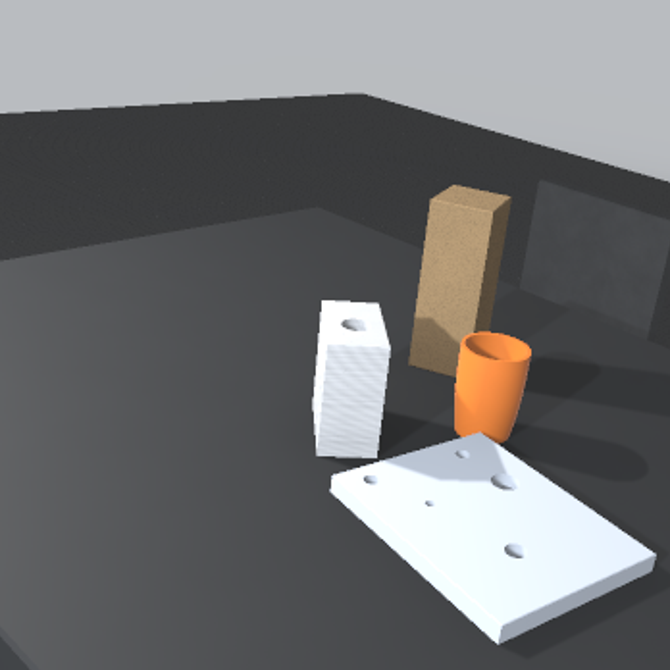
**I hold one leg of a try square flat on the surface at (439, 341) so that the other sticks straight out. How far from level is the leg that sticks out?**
0°

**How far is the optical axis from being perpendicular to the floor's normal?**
24°

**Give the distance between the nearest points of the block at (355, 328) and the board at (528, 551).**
1.8 cm

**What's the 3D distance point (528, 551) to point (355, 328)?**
17.7 cm

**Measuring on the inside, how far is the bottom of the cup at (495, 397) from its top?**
5.6 cm

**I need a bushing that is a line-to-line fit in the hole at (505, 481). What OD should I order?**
1.7 cm

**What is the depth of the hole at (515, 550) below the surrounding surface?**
0.7 cm

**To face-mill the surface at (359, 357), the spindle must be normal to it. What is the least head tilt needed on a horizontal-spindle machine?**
0°

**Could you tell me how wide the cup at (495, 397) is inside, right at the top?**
4.0 cm

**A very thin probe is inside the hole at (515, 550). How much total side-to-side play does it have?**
1.2 cm

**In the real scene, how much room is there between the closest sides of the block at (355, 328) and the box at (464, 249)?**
7.7 cm

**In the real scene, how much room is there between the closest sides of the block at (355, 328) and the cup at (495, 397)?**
5.2 cm

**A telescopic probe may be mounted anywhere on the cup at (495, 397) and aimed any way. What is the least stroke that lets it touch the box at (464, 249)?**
5.0 cm

